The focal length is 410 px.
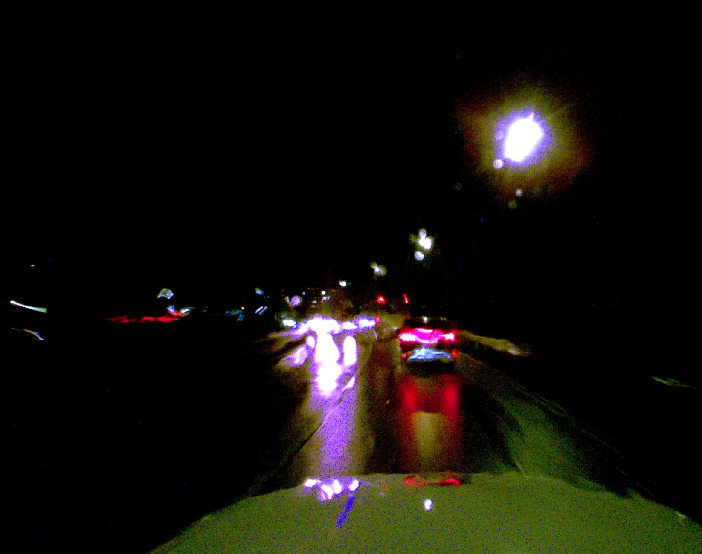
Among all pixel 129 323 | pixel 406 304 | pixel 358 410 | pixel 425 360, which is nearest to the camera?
pixel 358 410

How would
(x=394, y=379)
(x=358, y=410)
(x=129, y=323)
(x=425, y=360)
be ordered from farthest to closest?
(x=129, y=323), (x=425, y=360), (x=394, y=379), (x=358, y=410)

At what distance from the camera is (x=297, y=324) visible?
33793 mm

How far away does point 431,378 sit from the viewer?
35.6 feet

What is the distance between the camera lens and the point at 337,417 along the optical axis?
21.7 ft

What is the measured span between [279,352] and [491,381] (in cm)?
1154

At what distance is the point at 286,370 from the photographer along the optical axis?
13371mm

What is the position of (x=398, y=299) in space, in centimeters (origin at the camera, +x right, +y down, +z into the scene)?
(348, 164, 3051)

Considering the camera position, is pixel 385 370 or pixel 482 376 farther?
pixel 385 370

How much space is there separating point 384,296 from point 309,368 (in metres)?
18.0

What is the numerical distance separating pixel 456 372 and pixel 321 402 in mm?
4799

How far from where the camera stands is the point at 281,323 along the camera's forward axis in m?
55.5

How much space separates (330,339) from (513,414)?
29242mm

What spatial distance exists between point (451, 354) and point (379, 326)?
19198mm

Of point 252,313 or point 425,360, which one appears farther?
point 252,313

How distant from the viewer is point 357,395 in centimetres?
838

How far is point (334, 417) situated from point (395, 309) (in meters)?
24.0

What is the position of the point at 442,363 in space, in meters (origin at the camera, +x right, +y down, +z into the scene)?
(2.50, 2.35, 11.08)

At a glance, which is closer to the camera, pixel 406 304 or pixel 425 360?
pixel 425 360

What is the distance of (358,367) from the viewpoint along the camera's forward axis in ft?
43.4

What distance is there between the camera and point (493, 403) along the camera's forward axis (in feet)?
22.3

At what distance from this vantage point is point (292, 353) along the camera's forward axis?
66.5 feet

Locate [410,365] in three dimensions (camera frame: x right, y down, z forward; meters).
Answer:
(1.63, 2.42, 11.27)
